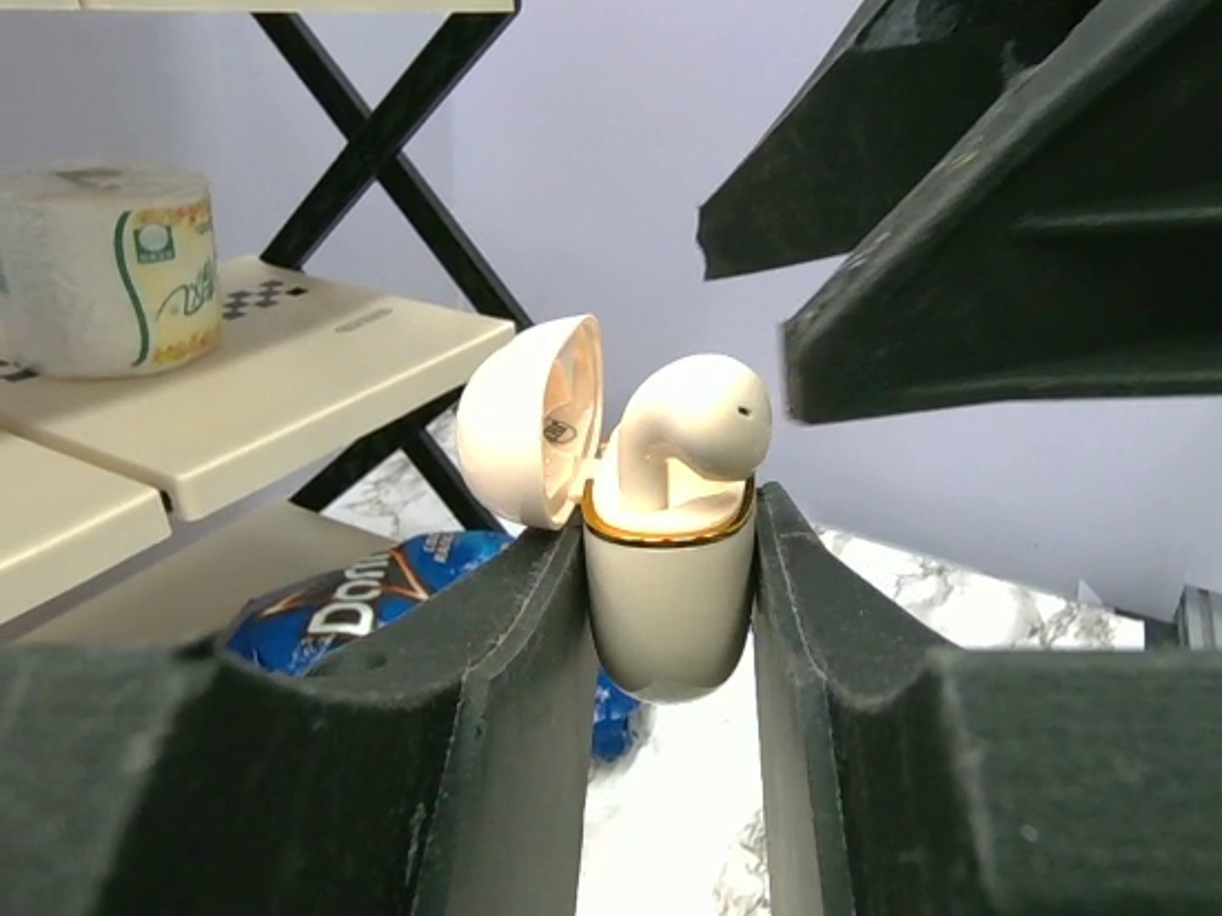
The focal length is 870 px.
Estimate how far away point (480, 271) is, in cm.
56.7
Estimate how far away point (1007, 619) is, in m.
0.68
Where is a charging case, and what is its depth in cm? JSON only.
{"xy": [668, 573], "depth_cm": 10.4}
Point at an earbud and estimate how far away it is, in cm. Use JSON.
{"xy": [697, 411], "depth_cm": 10.1}
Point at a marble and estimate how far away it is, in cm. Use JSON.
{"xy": [673, 843], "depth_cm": 48.2}
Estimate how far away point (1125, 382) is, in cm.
11.6
